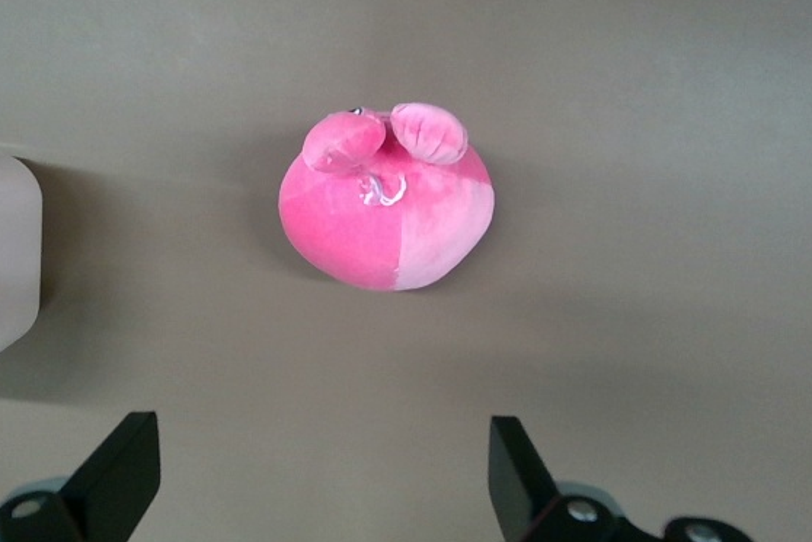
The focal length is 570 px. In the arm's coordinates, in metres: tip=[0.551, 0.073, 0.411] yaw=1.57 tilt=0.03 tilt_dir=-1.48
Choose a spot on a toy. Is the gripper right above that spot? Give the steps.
Toy: at (387, 193)
Where the gripper would land: (360, 257)
Offset right in the picture ≈ 0.022 m
Offset up in the picture ≈ 0.053 m
Picture right, in the arm's axes = (cos(yaw), sin(yaw)) = (cos(1.57), sin(1.57)) = (0.001, 1.000)
Picture up, in the arm's axes = (-sin(yaw), cos(yaw)) = (-1.000, 0.001)
Move = offset right × picture right + offset up × picture up = 0.022 × (0.001, 1.000) + 0.053 × (-1.000, 0.001) = (-0.053, 0.022) m
Target = tip + move = (0.551, 0.073) + (-0.053, 0.022) = (0.498, 0.095) m
Distance to move = √((-0.053)² + 0.022²) = 0.057 m
Lined up (within 0.02 m)? 0.057 ≥ 0.02, so no
